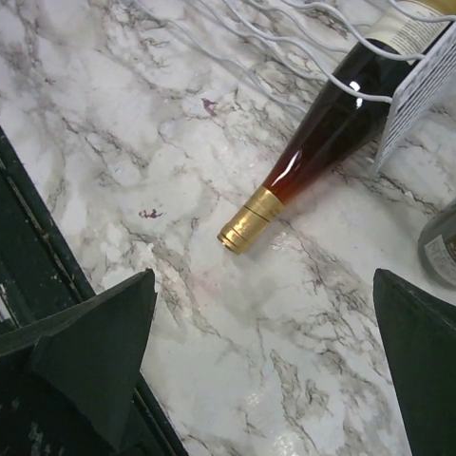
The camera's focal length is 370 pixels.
Prompt: 1.7 inches wide hole, the gold cap near <260, 209> pass or not
A. Yes
B. No
Response: A

Prompt: Which is closer to the camera if you compare the wine rack near <231, 16> and the gold cap near <260, 209>?
A. the gold cap
B. the wine rack
Response: A

Prompt: Report the longest visible dimension of the gold cap near <260, 209>.
A. 4.1 inches
B. 2.4 inches
Response: B

